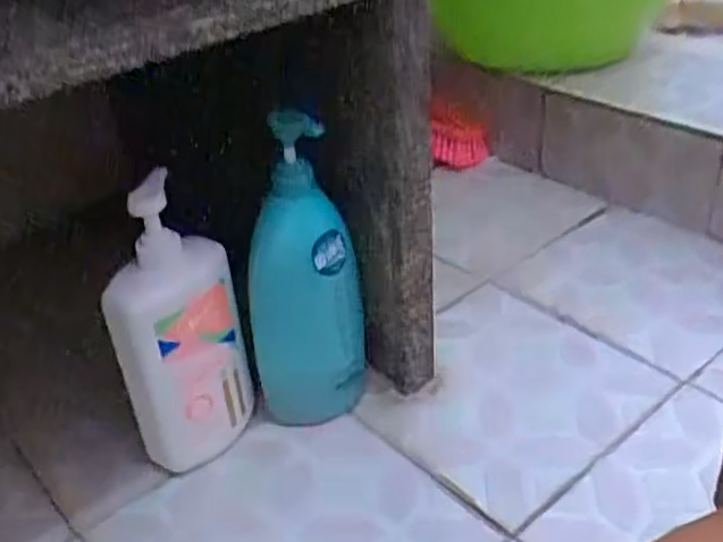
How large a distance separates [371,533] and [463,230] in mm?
412

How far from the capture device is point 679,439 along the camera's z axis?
25.97 inches

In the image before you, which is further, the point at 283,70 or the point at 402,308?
the point at 402,308

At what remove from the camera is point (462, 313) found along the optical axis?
80.6 centimetres

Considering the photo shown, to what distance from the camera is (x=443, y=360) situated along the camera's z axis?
2.491 ft

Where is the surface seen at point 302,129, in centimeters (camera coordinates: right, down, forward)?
(-4.6, -11.0, 61.7)

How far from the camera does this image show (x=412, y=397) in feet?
2.388

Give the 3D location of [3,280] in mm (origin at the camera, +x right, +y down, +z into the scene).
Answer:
(-255, 7, 568)

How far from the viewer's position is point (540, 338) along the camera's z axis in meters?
0.782

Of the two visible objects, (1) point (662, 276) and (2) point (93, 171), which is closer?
(2) point (93, 171)

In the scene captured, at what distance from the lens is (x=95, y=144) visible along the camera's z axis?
0.523 metres

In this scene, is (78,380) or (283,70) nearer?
(283,70)

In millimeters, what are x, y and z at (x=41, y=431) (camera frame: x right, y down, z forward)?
(-256, 128, 636)

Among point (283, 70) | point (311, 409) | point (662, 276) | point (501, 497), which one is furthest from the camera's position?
point (662, 276)

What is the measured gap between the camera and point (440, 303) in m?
0.814

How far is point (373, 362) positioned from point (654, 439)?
0.248 metres

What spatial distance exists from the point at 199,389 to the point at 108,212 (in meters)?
0.172

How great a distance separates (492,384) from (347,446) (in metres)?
0.152

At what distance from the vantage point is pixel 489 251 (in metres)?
0.913

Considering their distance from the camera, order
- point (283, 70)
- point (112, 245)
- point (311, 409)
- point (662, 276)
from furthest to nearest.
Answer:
point (662, 276) → point (311, 409) → point (112, 245) → point (283, 70)

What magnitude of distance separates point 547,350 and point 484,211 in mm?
235

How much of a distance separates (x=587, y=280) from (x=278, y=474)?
39.1 cm

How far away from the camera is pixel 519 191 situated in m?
0.945
